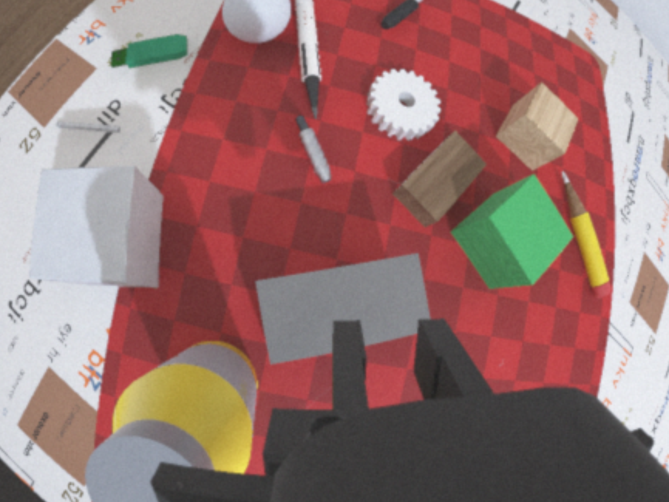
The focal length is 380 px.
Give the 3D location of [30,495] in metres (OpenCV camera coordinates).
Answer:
(-0.462, 0.382, 0.358)

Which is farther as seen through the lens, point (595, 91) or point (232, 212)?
point (595, 91)

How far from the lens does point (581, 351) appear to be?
0.232 meters

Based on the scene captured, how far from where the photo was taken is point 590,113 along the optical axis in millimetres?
265

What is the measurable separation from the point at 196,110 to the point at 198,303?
0.113m

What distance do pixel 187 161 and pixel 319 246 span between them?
0.294 feet

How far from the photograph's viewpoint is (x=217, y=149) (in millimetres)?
204

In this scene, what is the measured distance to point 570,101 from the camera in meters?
0.262

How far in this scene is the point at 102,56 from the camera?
19.8 centimetres

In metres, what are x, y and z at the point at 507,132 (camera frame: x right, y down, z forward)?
(0.117, -0.079, 0.227)

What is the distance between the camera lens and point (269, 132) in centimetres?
21.1

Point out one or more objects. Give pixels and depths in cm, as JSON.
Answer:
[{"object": "bottle", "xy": [186, 408], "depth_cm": 9.0}, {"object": "plug", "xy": [314, 150], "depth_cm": 20.5}, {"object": "block", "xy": [342, 295], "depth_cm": 16.2}, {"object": "marker", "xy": [308, 48], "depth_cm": 21.0}, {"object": "gear", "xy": [408, 94], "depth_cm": 22.0}, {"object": "cube", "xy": [513, 235], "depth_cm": 18.1}]

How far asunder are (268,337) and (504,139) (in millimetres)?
201

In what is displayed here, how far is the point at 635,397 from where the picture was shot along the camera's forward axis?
23.9 cm

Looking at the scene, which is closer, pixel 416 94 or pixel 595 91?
pixel 416 94

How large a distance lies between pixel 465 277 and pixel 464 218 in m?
0.037

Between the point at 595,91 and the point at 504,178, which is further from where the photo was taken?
the point at 595,91

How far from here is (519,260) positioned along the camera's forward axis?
180mm
